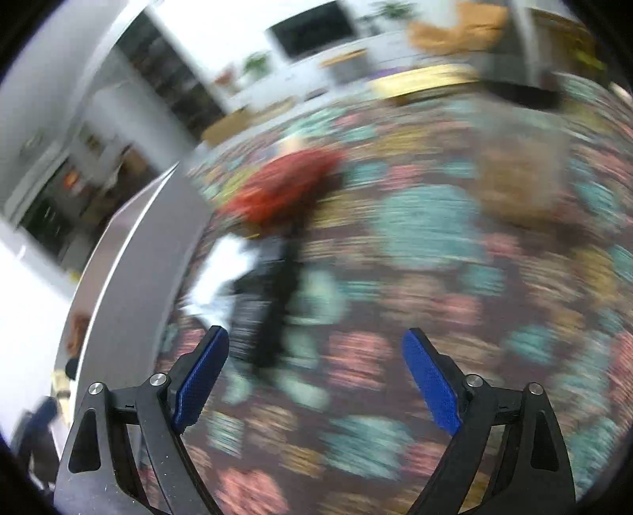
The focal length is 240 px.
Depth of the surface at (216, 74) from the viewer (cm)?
214.4 cm
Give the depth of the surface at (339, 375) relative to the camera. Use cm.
14.9 cm
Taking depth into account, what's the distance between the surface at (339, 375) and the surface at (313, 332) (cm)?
3.9 cm
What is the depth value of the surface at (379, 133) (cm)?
28.3 cm
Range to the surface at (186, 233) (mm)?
342 mm
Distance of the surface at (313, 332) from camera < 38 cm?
yes
